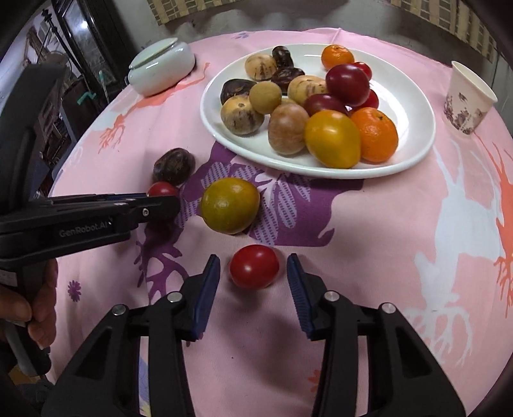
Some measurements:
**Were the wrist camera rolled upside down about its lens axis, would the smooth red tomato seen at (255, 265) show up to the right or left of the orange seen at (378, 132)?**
Right.

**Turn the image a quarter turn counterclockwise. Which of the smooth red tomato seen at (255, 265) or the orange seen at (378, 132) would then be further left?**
The orange.

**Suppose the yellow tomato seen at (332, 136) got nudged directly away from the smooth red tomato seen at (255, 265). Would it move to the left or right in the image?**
Right.

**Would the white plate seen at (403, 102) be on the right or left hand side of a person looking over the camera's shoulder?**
Right.

